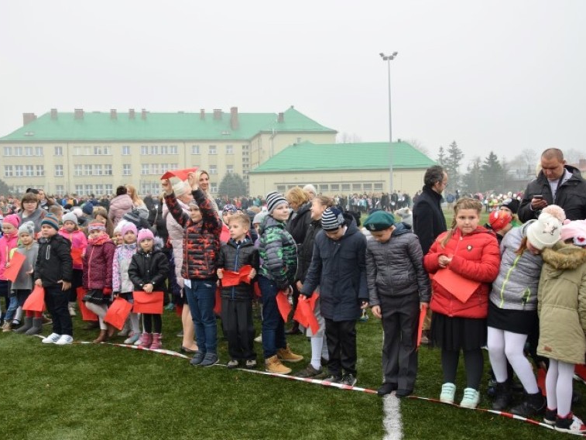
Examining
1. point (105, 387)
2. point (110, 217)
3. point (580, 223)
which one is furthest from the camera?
point (110, 217)

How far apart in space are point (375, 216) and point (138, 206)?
5786mm

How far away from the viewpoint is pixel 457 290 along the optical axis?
4.62 metres

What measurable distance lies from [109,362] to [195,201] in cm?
221

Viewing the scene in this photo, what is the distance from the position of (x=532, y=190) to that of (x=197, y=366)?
4.05 m

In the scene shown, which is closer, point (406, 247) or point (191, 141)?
point (406, 247)

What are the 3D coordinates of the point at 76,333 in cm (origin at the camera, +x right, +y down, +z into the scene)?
(-316, 165, 802)

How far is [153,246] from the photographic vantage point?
277 inches

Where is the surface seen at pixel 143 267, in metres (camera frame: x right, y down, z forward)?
(-1.88, 0.60, 6.92)

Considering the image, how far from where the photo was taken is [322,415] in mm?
4719

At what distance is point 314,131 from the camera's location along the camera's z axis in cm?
7944

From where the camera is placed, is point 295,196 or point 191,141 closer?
point 295,196

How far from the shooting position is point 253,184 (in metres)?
61.3

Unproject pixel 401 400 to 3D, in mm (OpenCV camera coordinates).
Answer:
(984, 1635, 4999)

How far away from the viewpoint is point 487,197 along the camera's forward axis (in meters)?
46.4

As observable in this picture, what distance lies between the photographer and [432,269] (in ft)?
15.7

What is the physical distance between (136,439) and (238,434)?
0.80 meters

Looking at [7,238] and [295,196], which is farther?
[7,238]

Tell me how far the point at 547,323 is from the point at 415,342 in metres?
1.23

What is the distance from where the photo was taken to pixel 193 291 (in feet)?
20.3

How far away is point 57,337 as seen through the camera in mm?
7448

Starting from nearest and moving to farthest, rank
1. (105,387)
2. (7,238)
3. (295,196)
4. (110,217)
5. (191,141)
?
(105,387) < (295,196) < (7,238) < (110,217) < (191,141)

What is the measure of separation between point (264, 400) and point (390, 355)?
4.11 feet
